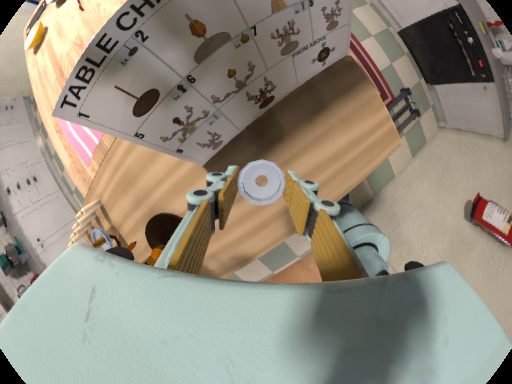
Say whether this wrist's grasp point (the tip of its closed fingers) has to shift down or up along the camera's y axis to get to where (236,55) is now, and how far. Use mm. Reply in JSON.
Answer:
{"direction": "up", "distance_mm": 169}

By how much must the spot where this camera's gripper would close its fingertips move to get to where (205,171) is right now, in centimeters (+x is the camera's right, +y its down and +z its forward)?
(-11.5, -3.9, 17.8)

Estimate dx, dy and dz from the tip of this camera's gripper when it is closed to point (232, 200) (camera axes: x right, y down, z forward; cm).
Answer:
(-3.0, 1.4, -2.0)

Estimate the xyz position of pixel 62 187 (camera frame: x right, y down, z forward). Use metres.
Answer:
(-2.276, -0.053, 1.243)

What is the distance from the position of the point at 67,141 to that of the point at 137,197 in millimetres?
360

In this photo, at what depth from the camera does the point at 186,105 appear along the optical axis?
213 mm

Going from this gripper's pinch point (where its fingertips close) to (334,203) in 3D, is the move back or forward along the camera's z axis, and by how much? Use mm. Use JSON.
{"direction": "back", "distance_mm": 71}

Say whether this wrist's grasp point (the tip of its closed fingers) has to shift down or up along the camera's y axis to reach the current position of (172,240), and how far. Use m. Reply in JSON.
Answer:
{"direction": "down", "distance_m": 0.031}

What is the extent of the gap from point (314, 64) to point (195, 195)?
1.081ft

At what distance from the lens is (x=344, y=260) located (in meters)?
0.07

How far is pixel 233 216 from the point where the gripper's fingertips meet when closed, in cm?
23.1

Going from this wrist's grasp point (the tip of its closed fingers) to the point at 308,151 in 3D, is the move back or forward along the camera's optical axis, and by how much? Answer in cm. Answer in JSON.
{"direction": "forward", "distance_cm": 16.7}

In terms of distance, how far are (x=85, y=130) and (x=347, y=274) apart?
0.64m

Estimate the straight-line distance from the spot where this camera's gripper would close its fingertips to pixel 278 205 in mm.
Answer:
215

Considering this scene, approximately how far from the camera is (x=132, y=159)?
36.2 cm

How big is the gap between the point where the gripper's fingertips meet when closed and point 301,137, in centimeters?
21.0

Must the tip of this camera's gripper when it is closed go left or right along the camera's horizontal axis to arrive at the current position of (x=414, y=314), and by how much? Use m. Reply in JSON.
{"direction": "right", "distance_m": 0.025}

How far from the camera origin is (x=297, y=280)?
170.8 cm

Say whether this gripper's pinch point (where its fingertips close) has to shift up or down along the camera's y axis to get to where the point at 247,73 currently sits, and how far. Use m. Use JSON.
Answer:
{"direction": "up", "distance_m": 0.167}

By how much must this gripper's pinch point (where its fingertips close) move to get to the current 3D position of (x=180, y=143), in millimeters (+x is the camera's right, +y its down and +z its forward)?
(-129, -74, 69)
